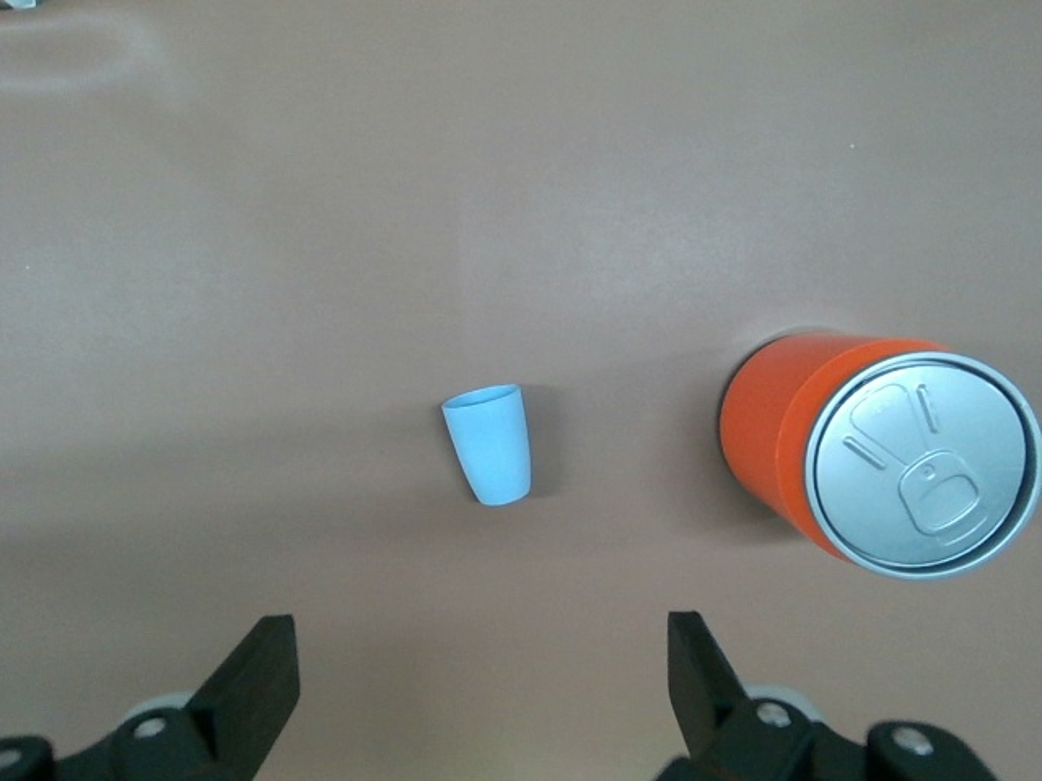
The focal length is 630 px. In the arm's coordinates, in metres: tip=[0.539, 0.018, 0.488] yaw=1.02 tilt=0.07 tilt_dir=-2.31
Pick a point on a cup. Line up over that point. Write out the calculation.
Cup: at (485, 423)
Spot straight below the gripper: (543, 401)
Gap right in the image ~ -0.051 m
Gap up in the image ~ -0.013 m
Image right, in the arm's axes = (cos(yaw), sin(yaw)) = (cos(1.02), sin(1.02)) = (0.523, 0.852)
Image up, in the arm's axes = (-sin(yaw), cos(yaw)) = (-0.852, 0.523)
Move = gap right * image right + gap up * image up = -0.051 * (0.523, 0.852) + (-0.013) * (-0.852, 0.523) = (-0.016, -0.050) m
New position = tip + move = (0.539, 0.018) + (-0.016, -0.050) = (0.523, -0.032) m
Distance to move = sqrt((-0.016)**2 + (-0.050)**2) = 0.052 m
Already lined up (within 0.02 m)? 0.052 >= 0.02, so no
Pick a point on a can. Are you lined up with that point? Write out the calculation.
Can: at (896, 448)
Spot straight below the gripper: (543, 401)
Gap right in the image ~ 0.252 m
Gap up in the image ~ -0.011 m
Image right, in the arm's axes = (cos(yaw), sin(yaw)) = (cos(1.02), sin(1.02)) = (0.523, 0.852)
Image up, in the arm's axes = (-sin(yaw), cos(yaw)) = (-0.852, 0.523)
Move = gap right * image right + gap up * image up = 0.252 * (0.523, 0.852) + (-0.011) * (-0.852, 0.523) = (0.141, 0.209) m
New position = tip + move = (0.539, 0.018) + (0.141, 0.209) = (0.680, 0.227) m
Distance to move = sqrt(0.141**2 + 0.209**2) = 0.252 m
Lined up (within 0.02 m)? 0.252 >= 0.02, so no
